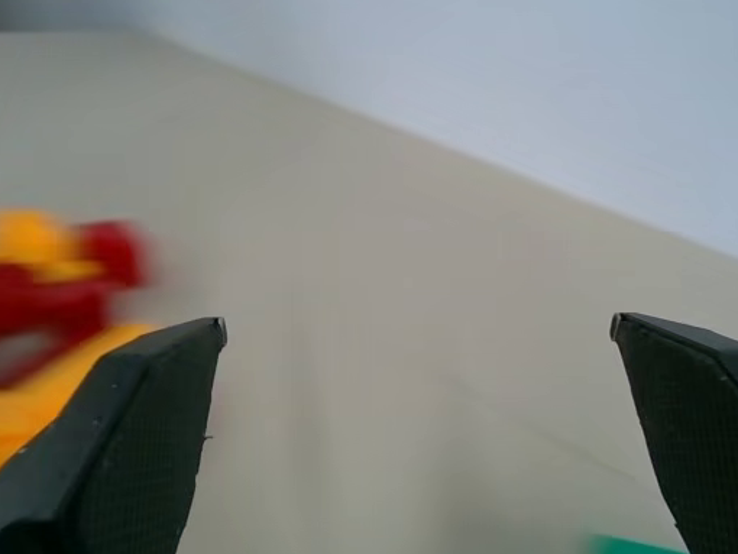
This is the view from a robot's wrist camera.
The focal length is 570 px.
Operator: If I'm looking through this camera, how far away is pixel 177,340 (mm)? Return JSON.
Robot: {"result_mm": 83}
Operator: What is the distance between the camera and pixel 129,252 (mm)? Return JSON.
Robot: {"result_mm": 288}
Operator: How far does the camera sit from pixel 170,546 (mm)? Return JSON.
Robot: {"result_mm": 77}
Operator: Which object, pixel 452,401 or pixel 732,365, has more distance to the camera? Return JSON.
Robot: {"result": "pixel 452,401"}
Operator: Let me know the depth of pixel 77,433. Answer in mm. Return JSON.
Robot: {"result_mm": 62}
